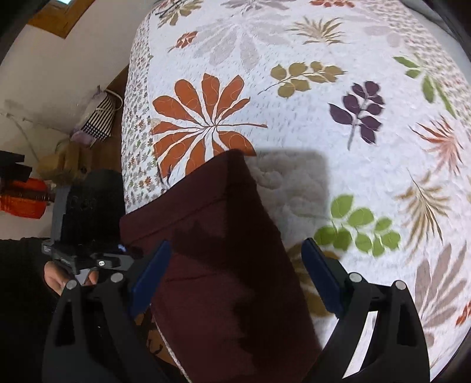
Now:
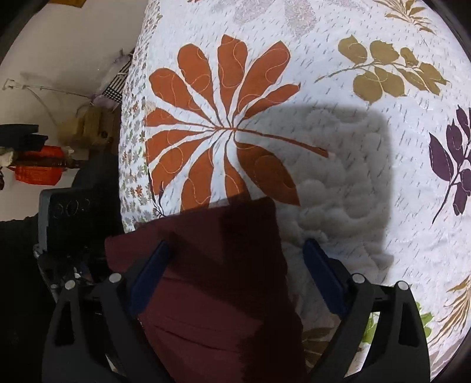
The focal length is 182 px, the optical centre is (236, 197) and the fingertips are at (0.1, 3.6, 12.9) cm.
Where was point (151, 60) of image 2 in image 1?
[152, 90]
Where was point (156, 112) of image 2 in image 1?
[161, 124]
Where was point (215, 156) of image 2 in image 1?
[206, 141]
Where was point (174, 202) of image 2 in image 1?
[180, 176]
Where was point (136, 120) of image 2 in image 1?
[143, 132]
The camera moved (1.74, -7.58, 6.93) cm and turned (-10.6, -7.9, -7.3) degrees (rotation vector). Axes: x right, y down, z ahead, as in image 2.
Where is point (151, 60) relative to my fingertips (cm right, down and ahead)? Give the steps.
In image 1: (152, 90)
Lens distortion: too large to triangulate
Depth by eye ~ 15.2 cm
Right of the camera ~ -10.2 cm
Down from the camera ~ -16.3 cm
Offset = (right, down, depth) - fingertips = (-10.2, -16.3, 15.2) - (0.1, 3.6, 12.9) = (-10.3, -19.9, 2.3) cm
Between the fingers? no
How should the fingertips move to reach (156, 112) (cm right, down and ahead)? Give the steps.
In image 1: (161, 124)
Lens distortion: large, but it mostly cancels out here
Corrected for the turn = (161, 124) rotated by (10.6, 7.9, 7.3) degrees = (195, 78)
Shift in x = 195 - 156 = 39 px
Pixels from centre = 195 - 236 = -41 px
Depth = (focal length * move right - pixels from centre * move ahead) / shift = (182 * 1.74 - (-41) * 6.93) / 39 = (316.68 - (-284.13)) / 39 = 600.81 / 39 = 15.4 cm
Right of the camera ~ -8.0 cm
Down from the camera ~ -8.5 cm
Offset = (right, down, depth) - fingertips = (-8.0, -8.5, 15.4) - (0.1, 3.6, 12.9) = (-8.1, -12.1, 2.5) cm
Between the fingers? no
